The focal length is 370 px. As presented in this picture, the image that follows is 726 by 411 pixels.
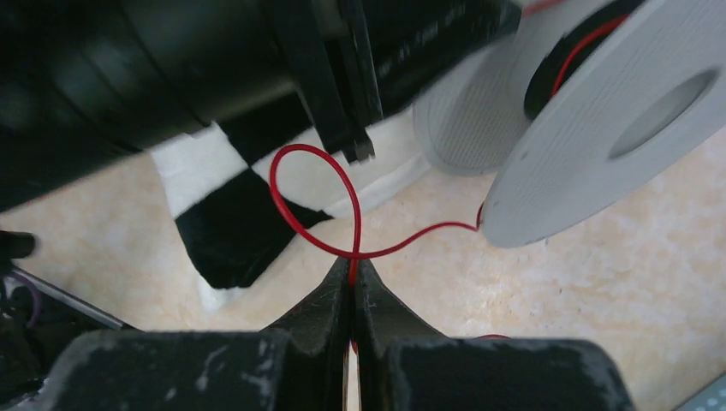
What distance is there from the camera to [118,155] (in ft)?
0.371

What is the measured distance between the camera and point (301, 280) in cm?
44.2

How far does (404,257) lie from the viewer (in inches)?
16.89

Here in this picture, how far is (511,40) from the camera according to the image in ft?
0.589

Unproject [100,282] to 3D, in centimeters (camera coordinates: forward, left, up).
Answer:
(47.0, 33.7, -9.6)

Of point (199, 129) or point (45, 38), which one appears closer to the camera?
point (45, 38)

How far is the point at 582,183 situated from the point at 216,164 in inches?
9.72

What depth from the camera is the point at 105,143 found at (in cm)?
10.7

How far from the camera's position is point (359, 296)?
98 millimetres

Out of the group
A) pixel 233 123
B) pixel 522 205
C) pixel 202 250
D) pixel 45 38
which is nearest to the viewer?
pixel 45 38

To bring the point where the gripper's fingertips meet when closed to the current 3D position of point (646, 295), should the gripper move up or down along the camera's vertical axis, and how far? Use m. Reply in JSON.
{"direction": "down", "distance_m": 0.076}

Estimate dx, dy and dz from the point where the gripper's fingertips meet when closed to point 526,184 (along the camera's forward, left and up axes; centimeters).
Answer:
(1.2, -7.6, 3.1)

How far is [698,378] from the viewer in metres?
0.393

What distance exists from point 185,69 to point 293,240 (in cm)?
35.5

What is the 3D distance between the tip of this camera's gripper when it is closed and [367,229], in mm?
285

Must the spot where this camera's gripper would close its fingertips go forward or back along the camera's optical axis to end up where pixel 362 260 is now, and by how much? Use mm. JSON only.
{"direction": "back", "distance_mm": 19}

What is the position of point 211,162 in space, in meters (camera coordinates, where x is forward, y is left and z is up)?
(0.286, 0.118, 0.035)

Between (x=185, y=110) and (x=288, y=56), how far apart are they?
3.6cm

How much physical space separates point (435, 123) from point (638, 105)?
9.4 cm

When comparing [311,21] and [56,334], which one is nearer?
[311,21]

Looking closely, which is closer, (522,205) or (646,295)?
(522,205)

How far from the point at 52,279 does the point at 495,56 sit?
58.0 cm

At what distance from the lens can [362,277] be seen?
111 millimetres

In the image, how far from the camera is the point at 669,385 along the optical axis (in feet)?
1.300

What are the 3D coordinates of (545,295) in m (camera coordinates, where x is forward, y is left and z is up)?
(0.412, -0.204, -0.098)

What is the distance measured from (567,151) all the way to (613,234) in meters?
0.322

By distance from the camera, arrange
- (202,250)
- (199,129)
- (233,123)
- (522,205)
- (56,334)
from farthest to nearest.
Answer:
(56,334)
(202,250)
(233,123)
(522,205)
(199,129)
